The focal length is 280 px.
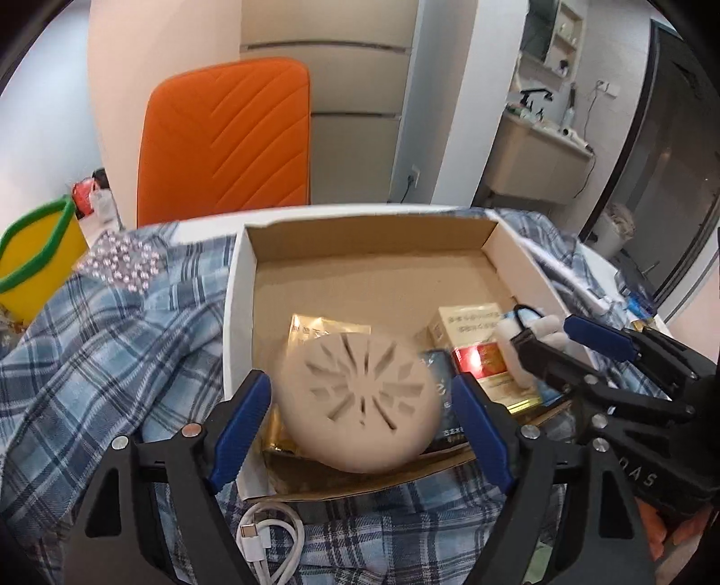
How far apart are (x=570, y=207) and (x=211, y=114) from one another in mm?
2027

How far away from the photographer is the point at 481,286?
237mm

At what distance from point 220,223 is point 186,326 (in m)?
0.15

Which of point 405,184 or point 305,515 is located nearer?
point 305,515

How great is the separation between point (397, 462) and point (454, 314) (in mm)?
115

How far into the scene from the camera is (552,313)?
0.620ft

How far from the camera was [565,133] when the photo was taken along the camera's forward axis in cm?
111.9

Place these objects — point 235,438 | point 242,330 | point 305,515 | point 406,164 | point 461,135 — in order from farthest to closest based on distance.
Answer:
point 406,164 > point 461,135 > point 242,330 > point 305,515 > point 235,438

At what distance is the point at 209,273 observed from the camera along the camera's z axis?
0.21 metres

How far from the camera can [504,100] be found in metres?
0.79

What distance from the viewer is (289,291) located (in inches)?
8.10

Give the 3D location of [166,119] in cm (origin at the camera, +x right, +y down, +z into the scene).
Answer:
(-34.5, -32.5, 32.5)

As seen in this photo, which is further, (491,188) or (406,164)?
(406,164)

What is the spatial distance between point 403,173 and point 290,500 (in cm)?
150.5

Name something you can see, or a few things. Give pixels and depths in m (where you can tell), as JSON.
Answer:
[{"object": "white cable", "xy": [270, 536]}, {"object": "cardboard box", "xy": [239, 315], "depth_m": 0.156}, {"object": "beige round soft disc", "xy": [360, 401], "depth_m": 0.110}]

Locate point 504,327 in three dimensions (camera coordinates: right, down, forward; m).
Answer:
(0.095, 0.018, 0.162)

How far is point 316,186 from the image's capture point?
907 millimetres

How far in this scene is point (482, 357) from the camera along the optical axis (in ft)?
0.54
